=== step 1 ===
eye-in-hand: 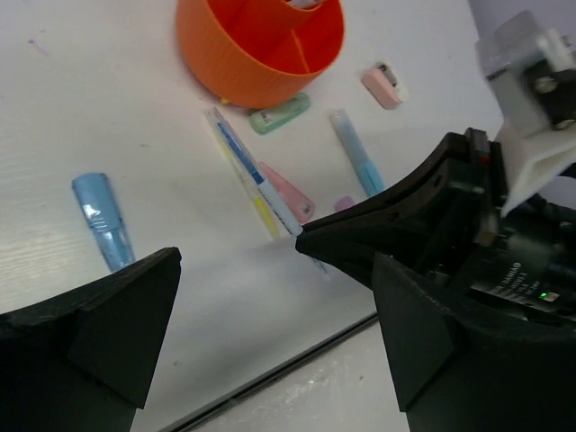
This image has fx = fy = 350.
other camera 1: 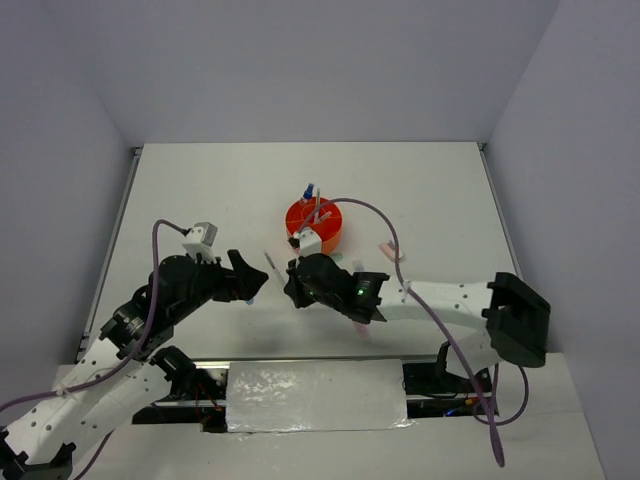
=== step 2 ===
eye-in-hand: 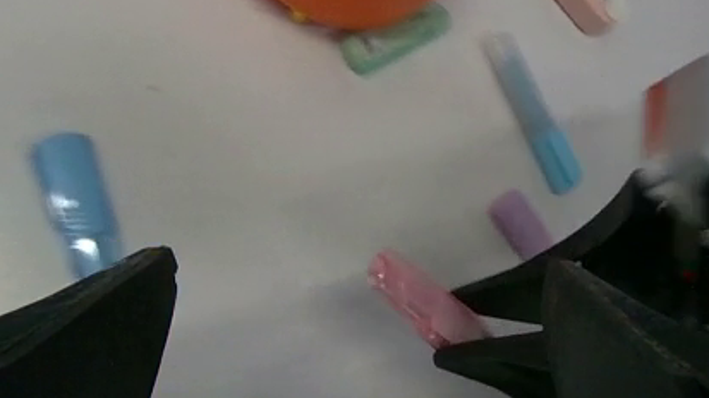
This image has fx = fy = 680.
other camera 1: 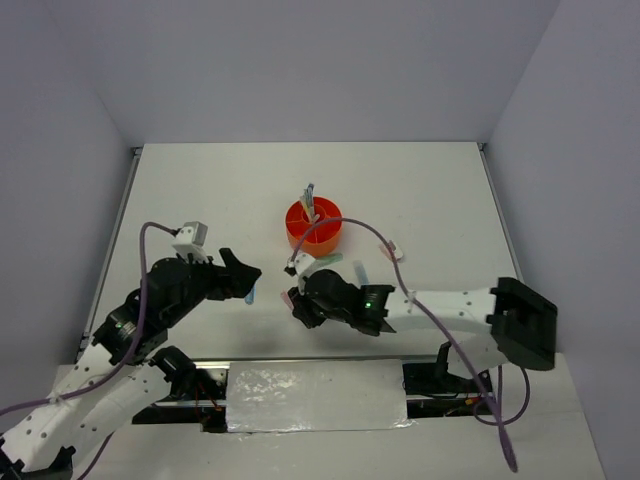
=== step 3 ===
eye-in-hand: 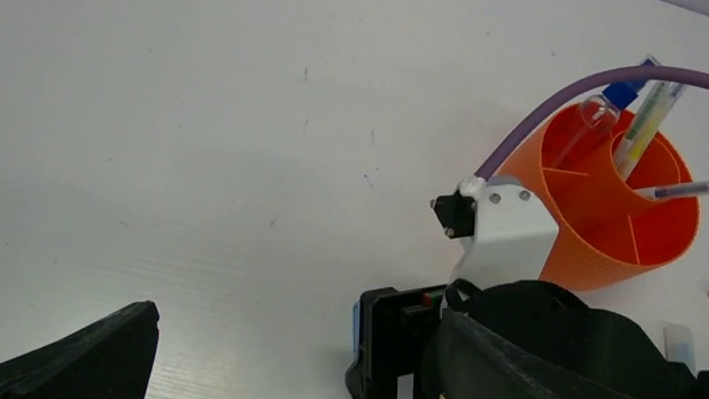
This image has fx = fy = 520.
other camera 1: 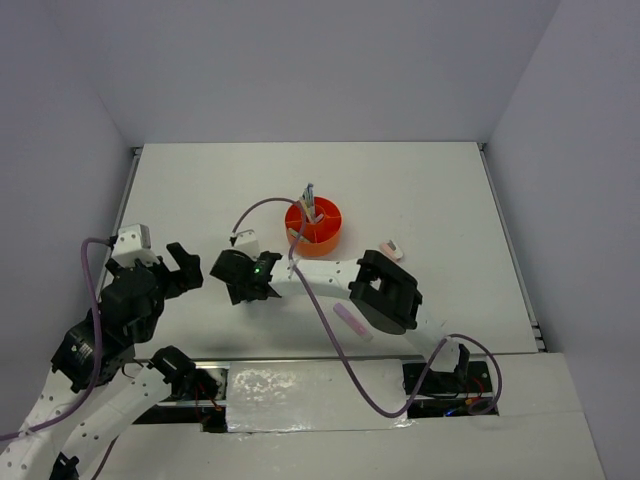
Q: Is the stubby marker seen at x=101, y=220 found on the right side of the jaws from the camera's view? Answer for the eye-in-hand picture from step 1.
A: no
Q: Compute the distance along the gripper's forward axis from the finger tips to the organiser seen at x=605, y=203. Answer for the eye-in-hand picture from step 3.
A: Around 20.6cm to go.
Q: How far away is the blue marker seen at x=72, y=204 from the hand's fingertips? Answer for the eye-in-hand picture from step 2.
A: About 20.3cm from the blue marker seen at x=72, y=204.
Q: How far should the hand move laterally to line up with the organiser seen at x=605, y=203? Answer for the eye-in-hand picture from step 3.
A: For the organiser seen at x=605, y=203: 22.9cm right.
